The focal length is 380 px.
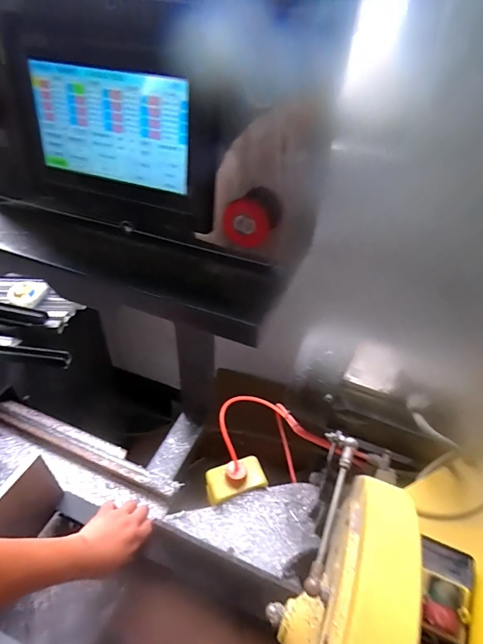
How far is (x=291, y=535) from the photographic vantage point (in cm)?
61.2

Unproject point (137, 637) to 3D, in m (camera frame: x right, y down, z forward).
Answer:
(-0.146, 0.446, 0.544)

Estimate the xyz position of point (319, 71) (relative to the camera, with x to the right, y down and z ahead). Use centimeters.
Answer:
(6.9, -22.3, 34.2)

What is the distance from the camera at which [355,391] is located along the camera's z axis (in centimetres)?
50.1

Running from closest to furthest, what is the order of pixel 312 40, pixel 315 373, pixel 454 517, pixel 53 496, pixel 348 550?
pixel 312 40 < pixel 348 550 < pixel 454 517 < pixel 315 373 < pixel 53 496

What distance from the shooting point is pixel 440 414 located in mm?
478

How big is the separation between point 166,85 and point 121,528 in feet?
1.879

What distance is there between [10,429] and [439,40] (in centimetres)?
115.2

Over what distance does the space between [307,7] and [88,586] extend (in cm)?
77.1

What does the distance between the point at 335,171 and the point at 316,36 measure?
67.0cm

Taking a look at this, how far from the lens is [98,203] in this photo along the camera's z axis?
0.387 meters

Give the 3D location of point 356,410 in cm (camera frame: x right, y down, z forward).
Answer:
(15.1, 11.6, 50.5)

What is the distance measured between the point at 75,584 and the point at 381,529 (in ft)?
1.695

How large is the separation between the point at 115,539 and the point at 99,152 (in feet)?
1.662

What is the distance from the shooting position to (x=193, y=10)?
0.298m

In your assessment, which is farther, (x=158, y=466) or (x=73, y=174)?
(x=158, y=466)

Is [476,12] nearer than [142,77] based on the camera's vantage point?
No

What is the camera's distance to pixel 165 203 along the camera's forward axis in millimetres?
358

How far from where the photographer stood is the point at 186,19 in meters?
0.303

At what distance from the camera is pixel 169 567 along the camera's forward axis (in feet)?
1.932

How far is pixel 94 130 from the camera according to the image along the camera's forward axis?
0.351 m

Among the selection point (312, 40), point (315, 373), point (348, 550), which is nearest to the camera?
point (312, 40)

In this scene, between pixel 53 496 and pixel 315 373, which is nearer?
pixel 315 373
